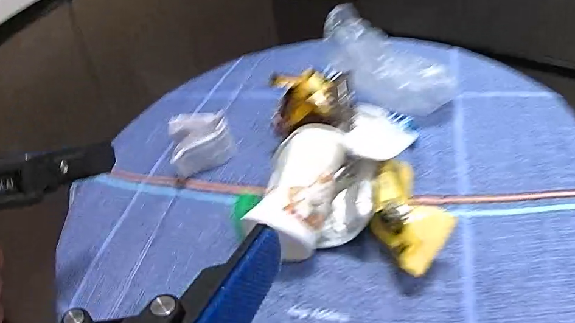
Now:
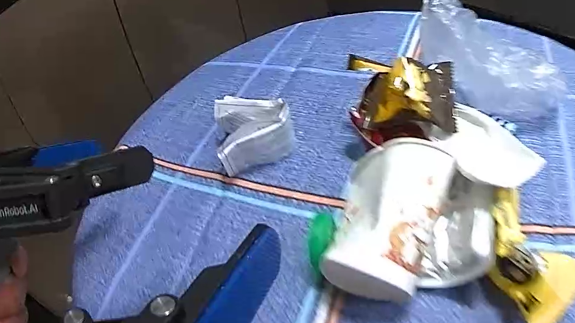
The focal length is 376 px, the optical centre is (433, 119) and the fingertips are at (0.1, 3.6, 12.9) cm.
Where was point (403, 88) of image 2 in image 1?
[309, 94]
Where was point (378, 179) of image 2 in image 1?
[283, 161]
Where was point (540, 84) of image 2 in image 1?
[428, 82]
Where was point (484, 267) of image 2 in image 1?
[365, 222]
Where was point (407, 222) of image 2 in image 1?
[299, 186]
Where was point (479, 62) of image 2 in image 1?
[375, 69]
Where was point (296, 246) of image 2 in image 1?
[230, 225]
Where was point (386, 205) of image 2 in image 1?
[285, 177]
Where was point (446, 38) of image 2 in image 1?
[347, 52]
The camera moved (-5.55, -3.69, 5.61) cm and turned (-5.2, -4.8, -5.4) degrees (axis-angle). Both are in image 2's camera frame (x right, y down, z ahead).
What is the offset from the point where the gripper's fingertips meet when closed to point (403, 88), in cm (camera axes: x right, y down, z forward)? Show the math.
In image 1: (309, 94)
Lens distortion: too large to triangulate
Estimated depth ≈ 25.3 cm
Right of the camera = (x − centre x) × depth / focal length = (403 − 433) × 25.3 / 376 = -2.0 cm
Down from the camera = (y − centre y) × depth / focal length = (88 − 119) × 25.3 / 376 = -2.1 cm
From the fingertips = (right, down, depth) − fingertips = (-2.0, -2.1, 25.3) − (0.1, 3.6, 12.9) = (-2.1, -5.7, 12.4) cm
Between the fingers? no
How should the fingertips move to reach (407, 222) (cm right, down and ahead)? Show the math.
In image 1: (299, 186)
Lens distortion: small
Corrected for the turn = (299, 186) rotated by (5.2, 4.8, 5.4) degrees = (331, 139)
Shift in y = 139 − 222 = -83 px
Pixels from centre = 139 − 119 = 20 px
Depth = (focal length × move down − pixels from centre × move ahead) / shift = (376 × (-3.69) − 20 × 5.61) / (-83) = (-1387.44 − 112.2) / (-83) = -1499.64 / (-83) = 18.1 cm
Right of the camera ≈ -1.2 cm
Down from the camera ≈ 5.1 cm
From the fingertips = (right, down, depth) − fingertips = (-1.2, 5.1, 18.1) − (0.1, 3.6, 12.9) = (-1.3, 1.5, 5.2) cm
Between the fingers? no
